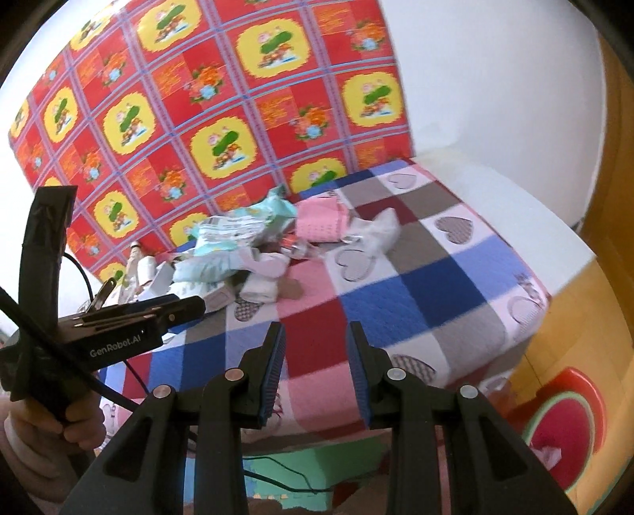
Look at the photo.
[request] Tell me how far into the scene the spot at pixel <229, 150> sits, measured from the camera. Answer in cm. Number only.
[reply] 37.4
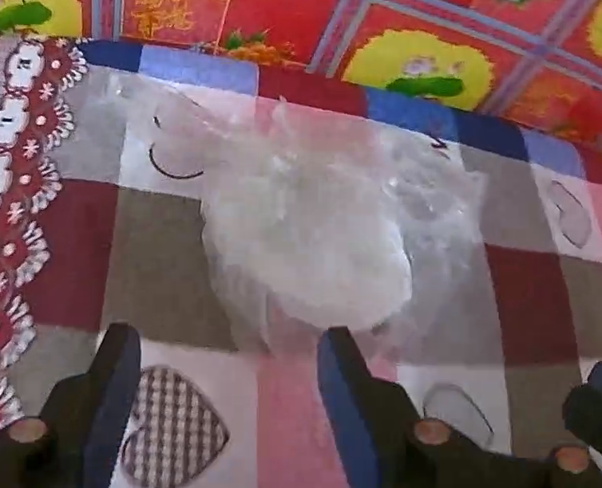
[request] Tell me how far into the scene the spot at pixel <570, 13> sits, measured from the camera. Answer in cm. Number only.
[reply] 26.6
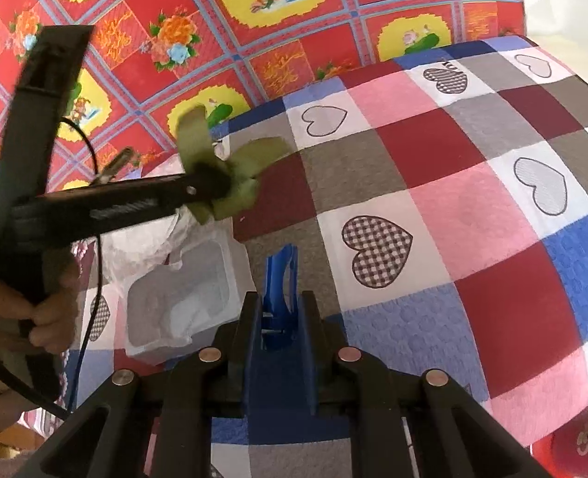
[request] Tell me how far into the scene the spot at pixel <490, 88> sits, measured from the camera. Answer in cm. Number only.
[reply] 23.7
